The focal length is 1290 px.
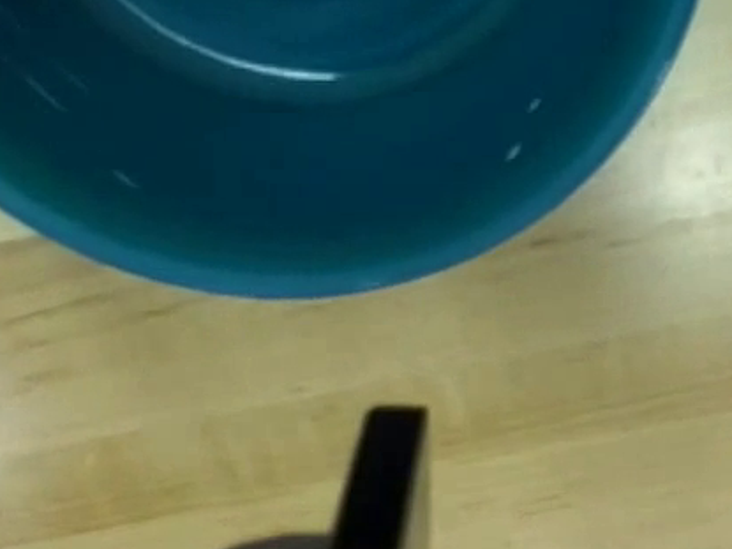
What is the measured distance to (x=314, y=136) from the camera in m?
0.239

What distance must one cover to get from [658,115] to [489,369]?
7.1cm

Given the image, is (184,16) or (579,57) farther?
(184,16)

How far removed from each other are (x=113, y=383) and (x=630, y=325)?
4.58 inches

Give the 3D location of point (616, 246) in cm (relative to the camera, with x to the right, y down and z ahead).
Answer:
(5.4, -0.6, 27.5)

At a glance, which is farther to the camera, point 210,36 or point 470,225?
point 210,36

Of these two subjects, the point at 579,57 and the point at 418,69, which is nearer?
the point at 579,57

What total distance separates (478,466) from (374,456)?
0.561 feet

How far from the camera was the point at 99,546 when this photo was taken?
0.324 m

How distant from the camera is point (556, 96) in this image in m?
0.207

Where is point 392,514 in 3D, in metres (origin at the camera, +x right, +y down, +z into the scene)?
(0.003, 0.024, 0.128)

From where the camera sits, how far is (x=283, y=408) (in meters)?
0.300

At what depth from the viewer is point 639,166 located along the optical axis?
0.265 metres

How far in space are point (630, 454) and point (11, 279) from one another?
144mm

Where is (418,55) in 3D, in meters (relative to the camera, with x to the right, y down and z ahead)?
(0.010, -0.041, 0.244)

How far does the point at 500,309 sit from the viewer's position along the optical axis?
0.285m

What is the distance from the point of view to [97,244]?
0.206 metres

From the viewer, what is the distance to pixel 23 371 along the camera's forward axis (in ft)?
0.981

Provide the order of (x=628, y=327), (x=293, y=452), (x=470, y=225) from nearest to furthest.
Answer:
(x=470, y=225)
(x=628, y=327)
(x=293, y=452)

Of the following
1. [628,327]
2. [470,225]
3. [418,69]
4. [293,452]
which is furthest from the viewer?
[293,452]

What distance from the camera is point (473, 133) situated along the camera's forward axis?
0.727 ft

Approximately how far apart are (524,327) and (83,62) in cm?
11.0
